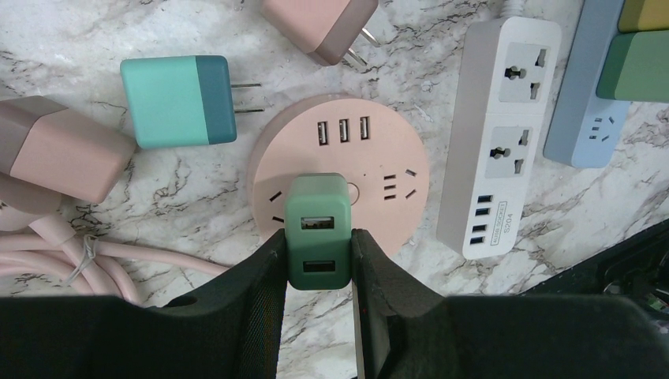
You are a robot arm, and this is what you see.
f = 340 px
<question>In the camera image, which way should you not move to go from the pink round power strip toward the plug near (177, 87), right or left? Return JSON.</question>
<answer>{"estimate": "right"}</answer>
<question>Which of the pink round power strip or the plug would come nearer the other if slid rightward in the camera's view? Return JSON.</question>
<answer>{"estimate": "the plug"}</answer>
